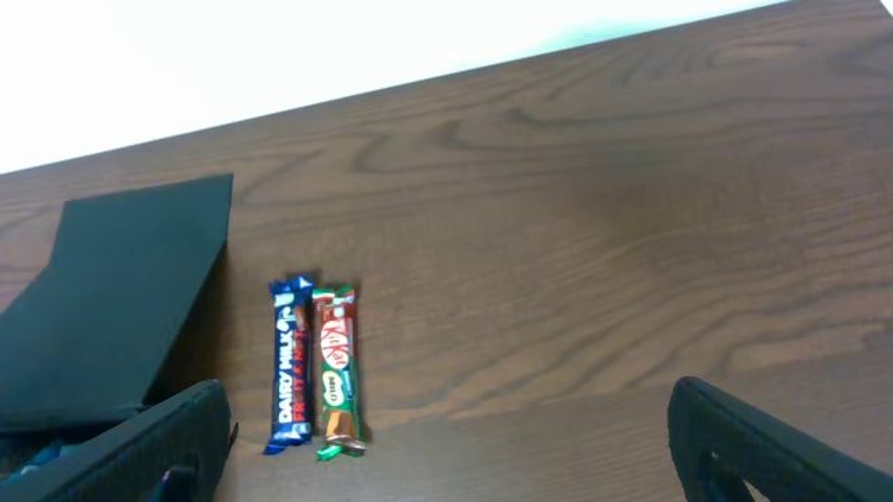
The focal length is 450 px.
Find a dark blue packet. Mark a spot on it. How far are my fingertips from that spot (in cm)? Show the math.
Where the fingertips would meet: at (441, 415), depth ≈ 9.5 cm
Dark blue packet: at (293, 292), depth ≈ 40.5 cm
Ahead = object depth - fingertip depth = 40.5 - 9.5 = 31.0 cm
Right of the fingertips ≈ -13.3 cm
Down from the fingertips ≈ 0.4 cm
Distance = √(ahead² + right² + down²) = √(31.0² + (-13.3)² + 0.4²) = 33.7 cm
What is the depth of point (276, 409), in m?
0.37
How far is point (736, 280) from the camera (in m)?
0.37
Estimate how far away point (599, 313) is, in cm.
37.8
